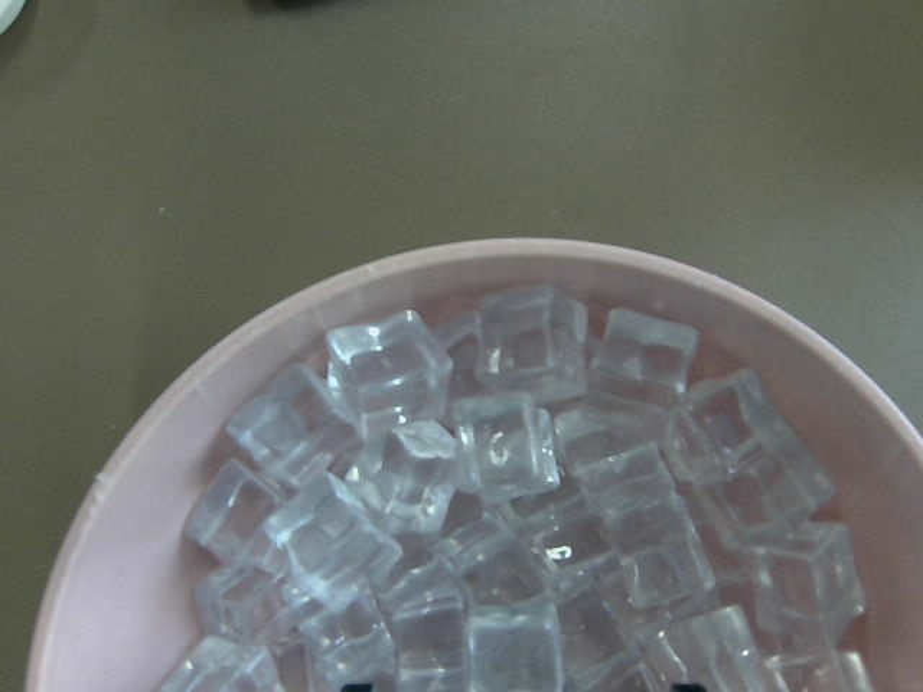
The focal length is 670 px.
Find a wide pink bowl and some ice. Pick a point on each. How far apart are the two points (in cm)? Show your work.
Wide pink bowl: pixel (117, 623), depth ≈ 15.1 cm
Ice: pixel (390, 368), depth ≈ 16.3 cm
Gap across the image ≈ 8.4 cm
Depth gap = 16.3 − 15.1 = 1.2 cm
Straight-line distance = √(gap across the image² + depth gap²) = √(8.4² + 1.2²) = 8.5 cm
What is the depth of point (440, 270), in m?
0.139
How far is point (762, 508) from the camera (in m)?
0.172
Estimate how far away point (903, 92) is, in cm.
24.0
